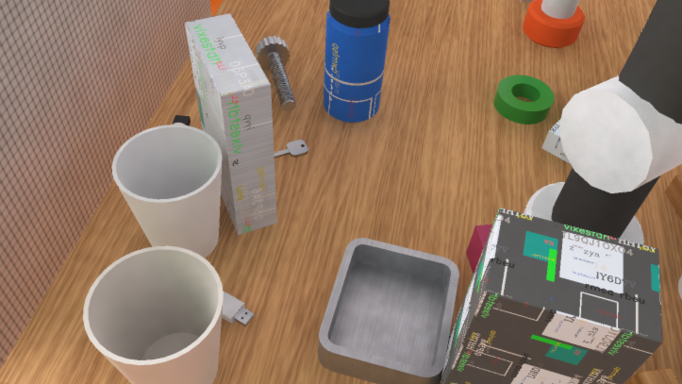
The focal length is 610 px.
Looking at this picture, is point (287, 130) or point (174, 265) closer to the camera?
point (174, 265)

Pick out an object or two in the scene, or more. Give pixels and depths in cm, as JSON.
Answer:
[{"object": "bolt", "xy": [274, 61], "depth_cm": 68.5}, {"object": "USB stick", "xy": [235, 310], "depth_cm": 49.6}]

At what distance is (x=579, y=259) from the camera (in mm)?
356

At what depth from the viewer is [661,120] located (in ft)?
1.33

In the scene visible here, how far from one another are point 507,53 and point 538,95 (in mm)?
99

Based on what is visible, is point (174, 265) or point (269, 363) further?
point (269, 363)

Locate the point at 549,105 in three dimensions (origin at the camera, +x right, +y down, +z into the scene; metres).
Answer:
(0.228, -0.095, 0.670)

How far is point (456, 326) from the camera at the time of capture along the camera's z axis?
0.47m

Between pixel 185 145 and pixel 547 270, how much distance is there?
1.018ft

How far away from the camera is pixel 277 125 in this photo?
654 millimetres

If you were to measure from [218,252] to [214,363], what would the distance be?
126mm

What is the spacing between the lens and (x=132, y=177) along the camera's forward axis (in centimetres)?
50.1

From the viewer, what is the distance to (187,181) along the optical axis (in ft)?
1.77

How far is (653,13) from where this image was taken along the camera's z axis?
39.2 centimetres

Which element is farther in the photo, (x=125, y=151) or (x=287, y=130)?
(x=287, y=130)

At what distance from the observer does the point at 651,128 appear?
402 mm

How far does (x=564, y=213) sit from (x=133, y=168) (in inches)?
14.25

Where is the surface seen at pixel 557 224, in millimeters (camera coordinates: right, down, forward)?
(132, 20, 373)
